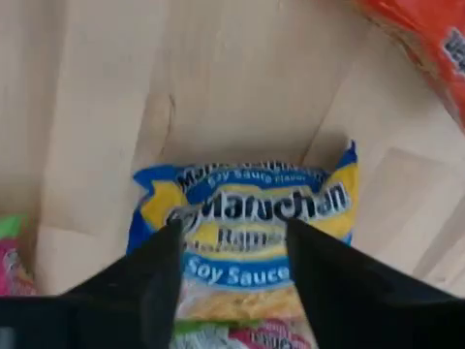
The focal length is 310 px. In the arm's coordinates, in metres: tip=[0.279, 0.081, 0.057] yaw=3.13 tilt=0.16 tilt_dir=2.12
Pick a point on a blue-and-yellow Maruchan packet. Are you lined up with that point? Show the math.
Blue-and-yellow Maruchan packet: at (233, 202)
Spot straight below the gripper: (226, 179)
Gap right in the picture ~ 0.003 m
Gap up in the picture ~ -0.007 m
Picture right, in the arm's axes = (cos(yaw), sin(yaw)) = (cos(3.13), sin(3.13)) = (-1.000, 0.012)
Picture up, in the arm's axes = (-sin(yaw), cos(yaw)) = (-0.012, -1.000)
Move = gap right * picture right + gap up * picture up = 0.003 * (-1.000, 0.012) + (-0.007) * (-0.012, -1.000) = (-0.003, 0.007) m
New position = tip + move = (0.279, 0.081) + (-0.003, 0.007) = (0.276, 0.088) m
Distance to move = sqrt((-0.003)**2 + 0.007**2) = 0.008 m
Lined up (within 0.02 m)? 0.008 < 0.02, so yes
